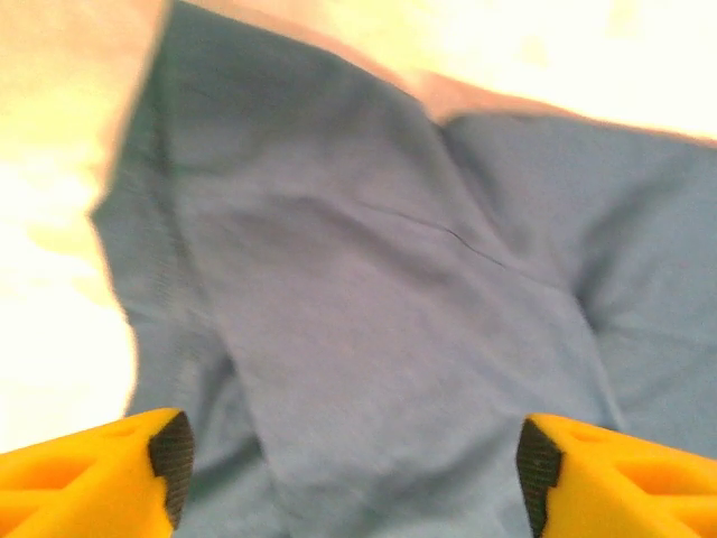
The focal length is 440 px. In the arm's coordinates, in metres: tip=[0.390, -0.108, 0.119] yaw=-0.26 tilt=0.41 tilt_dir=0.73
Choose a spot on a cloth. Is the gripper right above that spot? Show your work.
Cloth: pixel (360, 283)
Going straight down, the gripper lands at: (298, 322)
Error right in the image ≈ 0.028 m
Error up in the image ≈ 0.017 m
Image right, in the arm's axes = (cos(yaw), sin(yaw)) = (cos(-0.26), sin(-0.26)) = (0.966, -0.257)
Image up, in the arm's axes = (-sin(yaw), cos(yaw)) = (0.257, 0.966)
Move = error right * image right + error up * image up = 0.028 * (0.966, -0.257) + 0.017 * (0.257, 0.966) = (0.031, 0.009) m
New position = tip + move = (0.390, -0.108) + (0.031, 0.009) = (0.421, -0.099) m
Length of the move = sqrt(0.031^2 + 0.009^2) = 0.032 m
Lined up (within 0.02 m)? 0.032 >= 0.02, so no
